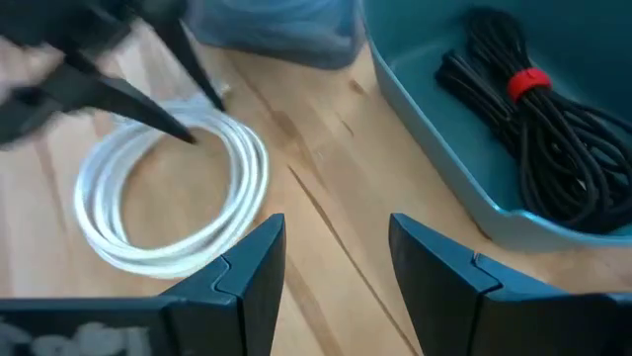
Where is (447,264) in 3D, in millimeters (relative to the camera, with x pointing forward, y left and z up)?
(74, -31, -20)

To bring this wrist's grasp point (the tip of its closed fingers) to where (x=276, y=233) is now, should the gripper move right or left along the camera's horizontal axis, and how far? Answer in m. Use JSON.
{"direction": "left", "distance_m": 0.021}

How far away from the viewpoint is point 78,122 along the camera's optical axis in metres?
0.30

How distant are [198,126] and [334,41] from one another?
13.2cm

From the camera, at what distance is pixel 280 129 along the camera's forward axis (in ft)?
0.86

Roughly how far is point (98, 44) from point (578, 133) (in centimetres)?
28.1

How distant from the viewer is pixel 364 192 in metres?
0.23

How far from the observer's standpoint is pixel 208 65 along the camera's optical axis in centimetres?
30.9

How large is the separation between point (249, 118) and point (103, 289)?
167 mm

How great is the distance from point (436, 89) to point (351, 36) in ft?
0.27

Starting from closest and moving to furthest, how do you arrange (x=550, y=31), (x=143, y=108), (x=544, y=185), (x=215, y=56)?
(x=544, y=185)
(x=143, y=108)
(x=550, y=31)
(x=215, y=56)

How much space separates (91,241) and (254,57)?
0.20m

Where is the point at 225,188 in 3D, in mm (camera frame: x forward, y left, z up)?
(247, 68, -9)

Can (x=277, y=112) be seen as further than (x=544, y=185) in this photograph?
Yes

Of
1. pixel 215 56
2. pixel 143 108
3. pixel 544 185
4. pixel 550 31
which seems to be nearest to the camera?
pixel 544 185

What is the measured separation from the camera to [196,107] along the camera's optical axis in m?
0.27

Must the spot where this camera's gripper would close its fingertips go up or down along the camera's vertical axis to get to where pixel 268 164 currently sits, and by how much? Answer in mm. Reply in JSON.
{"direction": "up", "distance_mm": 28}

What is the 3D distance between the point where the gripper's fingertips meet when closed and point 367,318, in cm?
10.9

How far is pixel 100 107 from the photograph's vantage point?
19.7 cm

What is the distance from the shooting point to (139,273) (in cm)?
21.6

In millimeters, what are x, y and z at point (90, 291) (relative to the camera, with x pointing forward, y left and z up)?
(227, 159, -81)

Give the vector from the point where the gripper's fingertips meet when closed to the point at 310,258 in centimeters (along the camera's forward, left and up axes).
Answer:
(10.5, 1.3, -3.6)

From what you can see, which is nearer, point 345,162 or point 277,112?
point 345,162

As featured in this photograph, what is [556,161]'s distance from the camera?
0.18m

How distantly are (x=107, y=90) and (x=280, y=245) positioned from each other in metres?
0.17

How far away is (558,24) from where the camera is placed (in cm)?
22.9

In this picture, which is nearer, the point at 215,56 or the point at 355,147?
the point at 355,147
